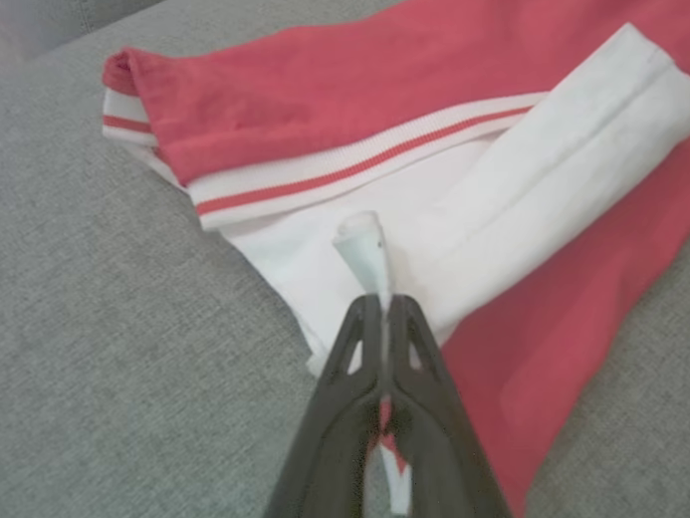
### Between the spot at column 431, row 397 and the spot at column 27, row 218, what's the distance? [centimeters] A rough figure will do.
16 centimeters

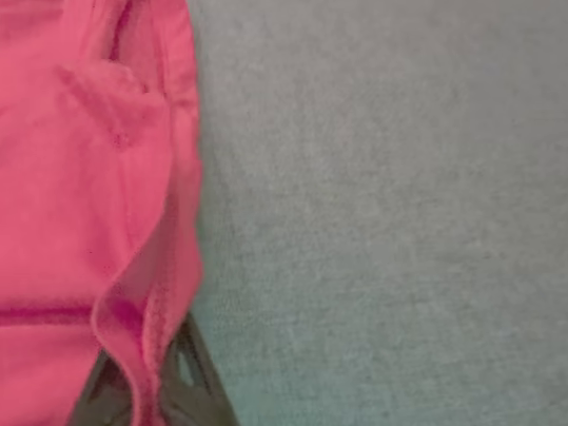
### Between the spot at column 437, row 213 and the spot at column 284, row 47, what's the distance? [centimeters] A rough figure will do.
9 centimeters

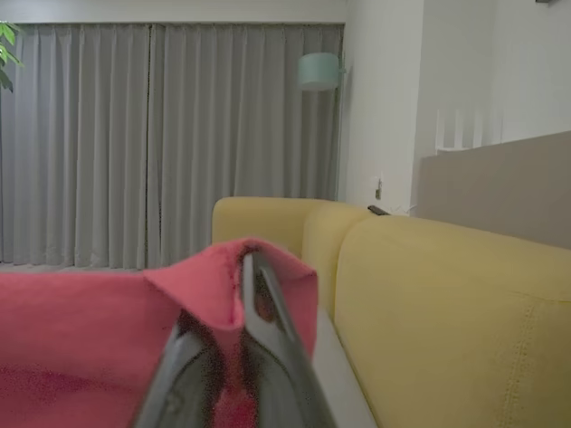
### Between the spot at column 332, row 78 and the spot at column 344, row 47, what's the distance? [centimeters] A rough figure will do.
62 centimeters

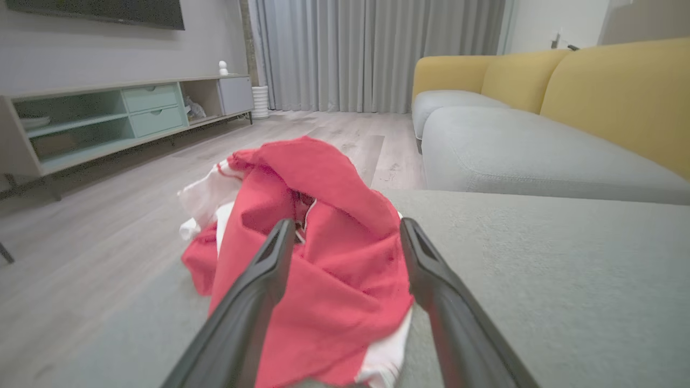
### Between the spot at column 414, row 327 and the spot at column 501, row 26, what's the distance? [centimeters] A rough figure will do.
382 centimeters

